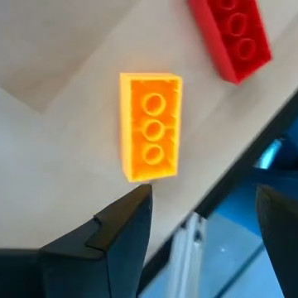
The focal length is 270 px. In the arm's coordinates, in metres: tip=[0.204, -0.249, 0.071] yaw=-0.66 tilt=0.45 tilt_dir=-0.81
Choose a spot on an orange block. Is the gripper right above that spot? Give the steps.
Orange block: at (151, 137)
Going straight down, the gripper lands at: (152, 141)
Gap right in the picture: about 0.000 m
Gap up in the picture: about 0.002 m
Picture right, in the arm's axes = (cos(yaw), sin(yaw)) = (cos(-0.66), sin(-0.66)) = (0.790, -0.613)
Picture up, in the arm's axes = (-sin(yaw), cos(yaw)) = (0.613, 0.790)
Move = gap right * picture right + gap up * picture up = 0.000 * (0.790, -0.613) + 0.002 * (0.613, 0.790) = (0.001, 0.002) m
New position = tip + move = (0.204, -0.249) + (0.001, 0.002) = (0.205, -0.247) m
Distance to move = sqrt(0.001^2 + 0.002^2) = 0.002 m
Lined up (within 0.02 m)? 0.002 < 0.02, so yes
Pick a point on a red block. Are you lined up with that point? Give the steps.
Red block: at (232, 37)
Going straight down, the gripper lands at: (152, 141)
Gap right in the picture: about 0.057 m
Gap up in the picture: about 0.059 m
Picture right, in the arm's axes = (cos(yaw), sin(yaw)) = (cos(-0.66), sin(-0.66)) = (0.790, -0.613)
Picture up, in the arm's axes = (-sin(yaw), cos(yaw)) = (0.613, 0.790)
Move = gap right * picture right + gap up * picture up = 0.057 * (0.790, -0.613) + 0.059 * (0.613, 0.790) = (0.081, 0.012) m
New position = tip + move = (0.204, -0.249) + (0.081, 0.012) = (0.285, -0.237) m
Distance to move = sqrt(0.081^2 + 0.012^2) = 0.082 m
Lined up (within 0.02 m)? 0.082 >= 0.02, so no
